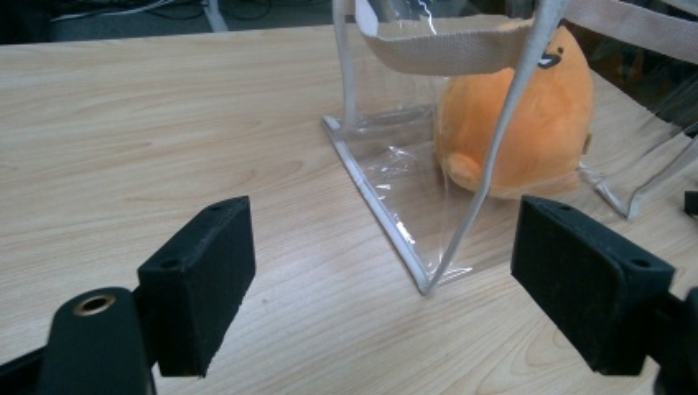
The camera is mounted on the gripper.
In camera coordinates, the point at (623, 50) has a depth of 30 centimeters.
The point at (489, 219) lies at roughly 32 centimeters from the camera.
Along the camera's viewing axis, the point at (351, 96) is 30 centimeters out.
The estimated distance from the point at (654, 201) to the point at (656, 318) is 42 centimeters.
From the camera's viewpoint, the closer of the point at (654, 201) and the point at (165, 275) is the point at (165, 275).
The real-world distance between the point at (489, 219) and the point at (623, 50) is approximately 18 centimeters.
